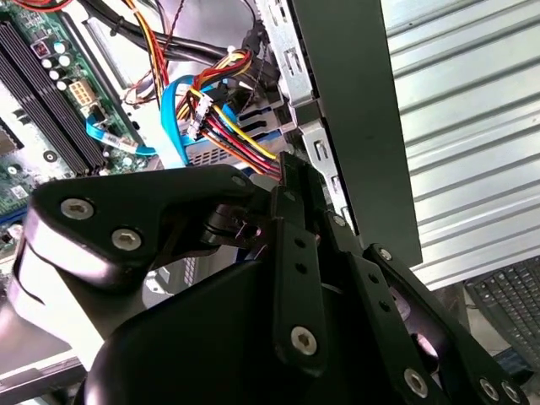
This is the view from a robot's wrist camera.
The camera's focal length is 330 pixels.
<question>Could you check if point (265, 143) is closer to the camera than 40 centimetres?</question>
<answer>yes</answer>
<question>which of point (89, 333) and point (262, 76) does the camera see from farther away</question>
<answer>point (262, 76)</answer>
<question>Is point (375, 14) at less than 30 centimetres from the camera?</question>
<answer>yes</answer>
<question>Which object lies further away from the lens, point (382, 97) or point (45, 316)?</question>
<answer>point (382, 97)</answer>
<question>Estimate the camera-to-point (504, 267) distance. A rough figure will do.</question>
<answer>57 centimetres</answer>
